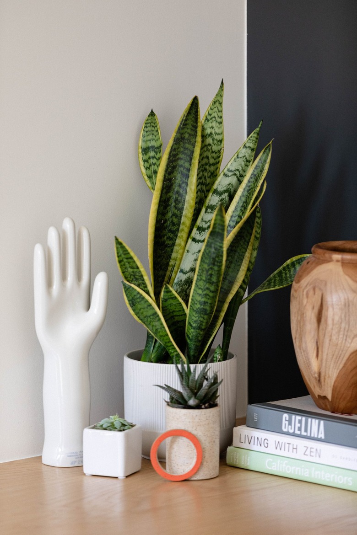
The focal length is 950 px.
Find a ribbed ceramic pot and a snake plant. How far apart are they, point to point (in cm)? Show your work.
Ribbed ceramic pot: pixel (154, 397), depth ≈ 140.1 cm
Snake plant: pixel (196, 237), depth ≈ 143.5 cm
Offset across the image ≈ 24.7 cm
Depth offset = 143.5 - 140.1 = 3.4 cm
Total distance = sqrt(offset across the image^2 + depth offset^2) = sqrt(24.7^2 + 3.4^2) = 24.9 cm
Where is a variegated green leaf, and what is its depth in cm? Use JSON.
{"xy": [174, 199], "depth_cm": 144.3}
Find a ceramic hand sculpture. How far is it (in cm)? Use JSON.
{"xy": [66, 337], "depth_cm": 137.4}
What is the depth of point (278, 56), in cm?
168.8
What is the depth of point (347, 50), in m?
1.74
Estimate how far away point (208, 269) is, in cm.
131.1
